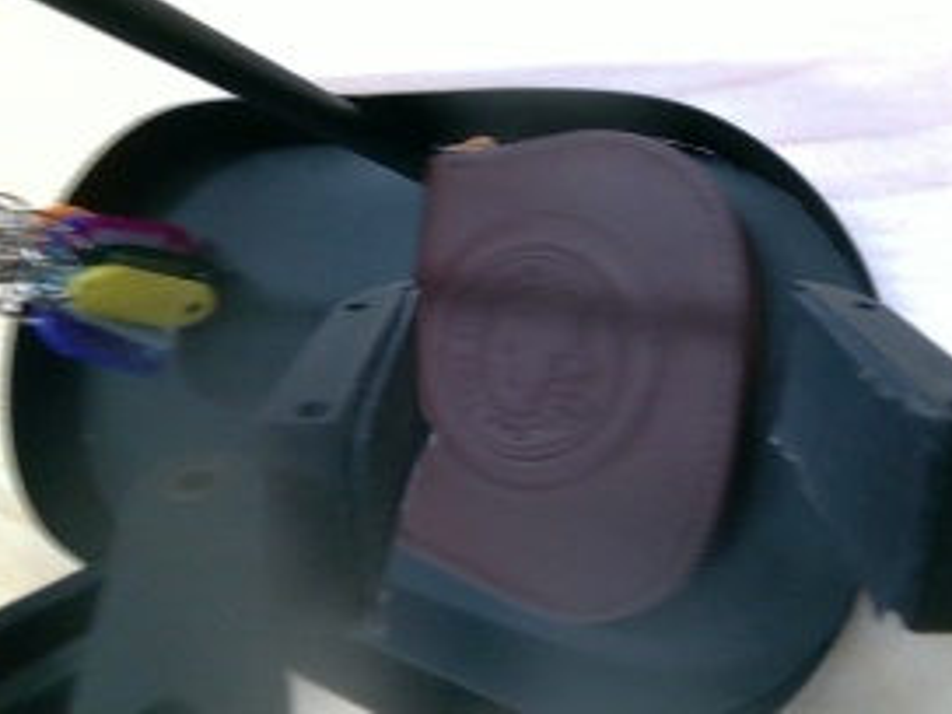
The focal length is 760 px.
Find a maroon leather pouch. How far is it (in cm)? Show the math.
Position in the image: (582, 383)
Opposite edges: (563, 617), (599, 131)
Size in pixels = √((599 − 563)² + (617 − 131)²) = 487 px
Real size ≈ 10.6 cm
Distance = focal length × real size ÷ size in pixels = 760 × 10.6 ÷ 487 = 16.5 cm
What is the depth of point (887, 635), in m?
0.156
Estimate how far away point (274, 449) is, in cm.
7.1
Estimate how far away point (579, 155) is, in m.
0.173
